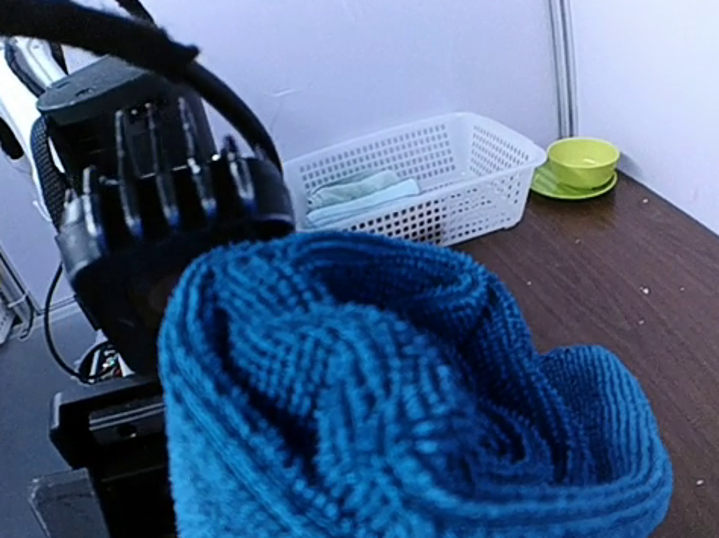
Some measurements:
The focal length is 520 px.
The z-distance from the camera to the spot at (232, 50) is sixty-nine centimetres.
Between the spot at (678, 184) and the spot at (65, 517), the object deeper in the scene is the spot at (678, 184).
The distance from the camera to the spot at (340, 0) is sixty-nine centimetres.
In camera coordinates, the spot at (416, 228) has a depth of sixty-three centimetres.
